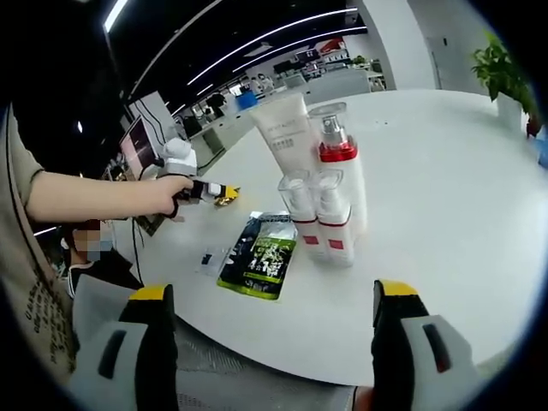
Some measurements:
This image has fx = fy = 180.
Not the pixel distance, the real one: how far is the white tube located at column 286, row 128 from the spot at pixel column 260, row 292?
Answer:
0.7 ft
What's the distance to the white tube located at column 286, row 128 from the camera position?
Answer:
0.6 ft
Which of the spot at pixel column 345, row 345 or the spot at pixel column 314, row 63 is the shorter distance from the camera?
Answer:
the spot at pixel column 345, row 345
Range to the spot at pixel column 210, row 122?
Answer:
10.8 ft
